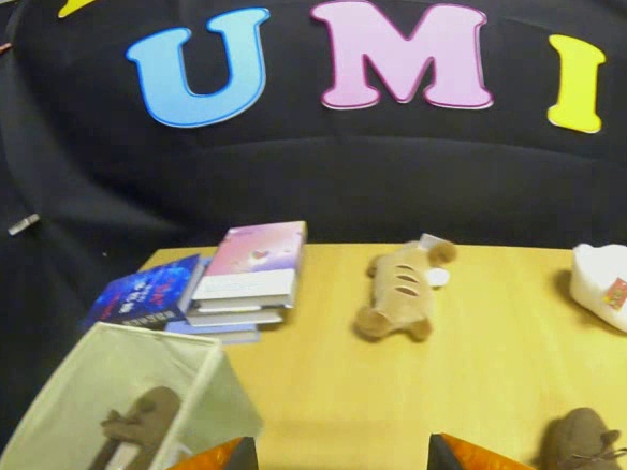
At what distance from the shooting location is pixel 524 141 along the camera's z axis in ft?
2.228

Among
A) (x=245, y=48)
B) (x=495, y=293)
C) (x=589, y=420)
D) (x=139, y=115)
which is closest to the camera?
(x=589, y=420)

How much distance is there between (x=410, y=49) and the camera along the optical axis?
61.0cm

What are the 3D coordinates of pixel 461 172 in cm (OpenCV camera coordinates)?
(32.1, -17.4, 73.3)

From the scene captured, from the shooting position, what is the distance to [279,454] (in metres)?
0.334

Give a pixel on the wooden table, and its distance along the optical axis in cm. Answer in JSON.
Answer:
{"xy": [345, 409], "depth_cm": 38.5}

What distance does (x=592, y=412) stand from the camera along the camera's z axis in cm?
24.3

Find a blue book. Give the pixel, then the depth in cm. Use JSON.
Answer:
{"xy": [146, 296], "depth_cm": 62.0}

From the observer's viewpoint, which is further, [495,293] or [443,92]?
[443,92]

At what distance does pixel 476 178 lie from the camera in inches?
28.96

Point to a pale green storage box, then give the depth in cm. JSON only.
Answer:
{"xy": [71, 420], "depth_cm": 28.8}

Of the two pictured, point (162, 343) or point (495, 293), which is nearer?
point (162, 343)

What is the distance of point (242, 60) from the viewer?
0.652 metres

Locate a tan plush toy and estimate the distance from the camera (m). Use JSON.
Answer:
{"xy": [398, 291], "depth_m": 0.502}

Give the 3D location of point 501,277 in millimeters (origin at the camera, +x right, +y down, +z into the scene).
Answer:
(351, 78, 589)

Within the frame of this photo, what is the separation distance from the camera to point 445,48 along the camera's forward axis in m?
0.598

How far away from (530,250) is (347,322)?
0.450m

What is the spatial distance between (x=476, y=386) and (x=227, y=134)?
730 millimetres

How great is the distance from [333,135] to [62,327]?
0.990 metres

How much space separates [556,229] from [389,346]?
63.7 cm

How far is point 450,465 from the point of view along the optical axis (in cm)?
9.2
